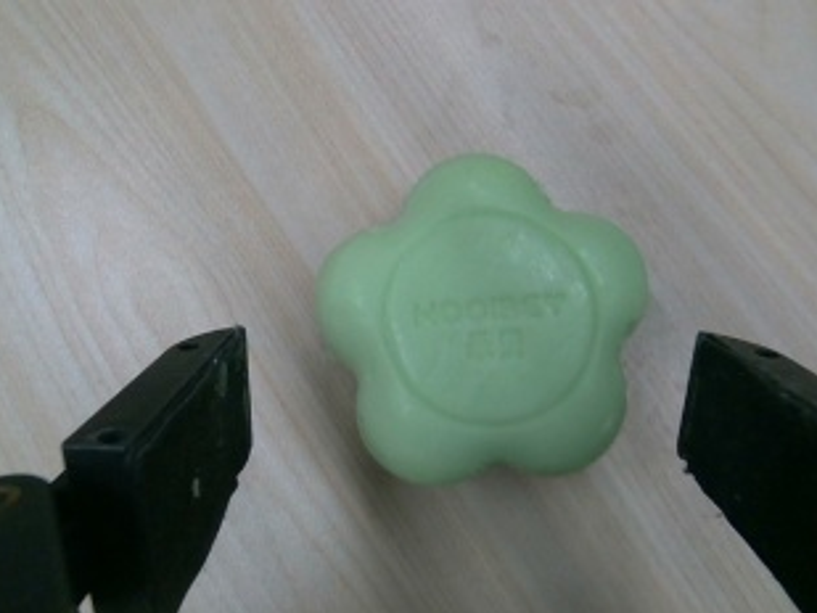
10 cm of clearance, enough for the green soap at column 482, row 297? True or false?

True

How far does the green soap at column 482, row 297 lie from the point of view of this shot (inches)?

4.1 in

